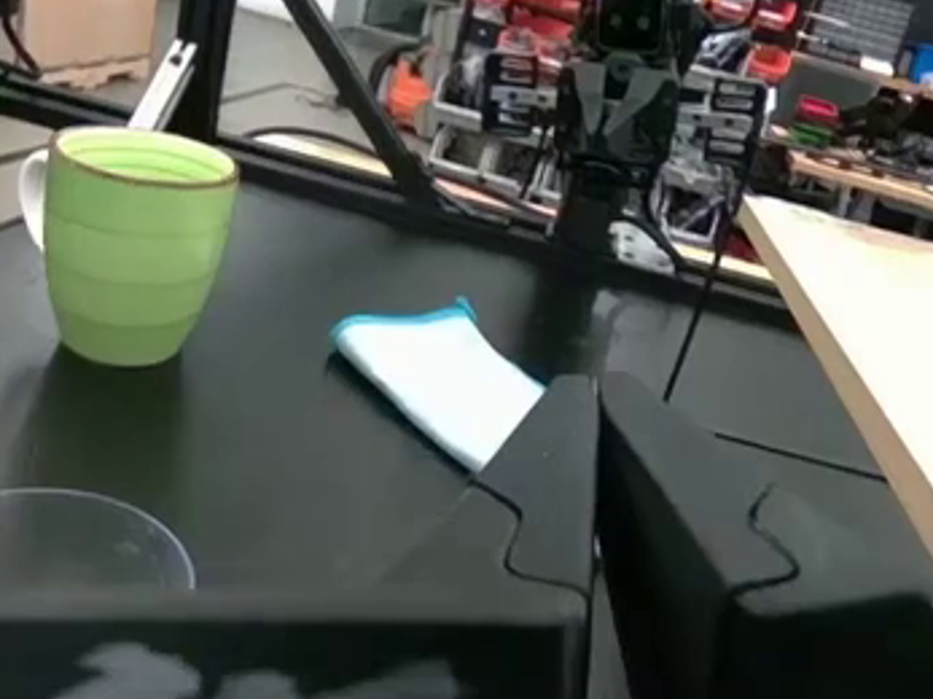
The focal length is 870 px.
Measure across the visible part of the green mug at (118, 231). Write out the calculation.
Physical span: about 12.2 cm
Opposite edges: (93, 358), (138, 131)
Span in pixels = sqrt((138 - 93)^2 + (358 - 131)^2) = 231 px
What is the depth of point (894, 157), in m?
2.15
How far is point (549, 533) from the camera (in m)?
0.06
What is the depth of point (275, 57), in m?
3.59
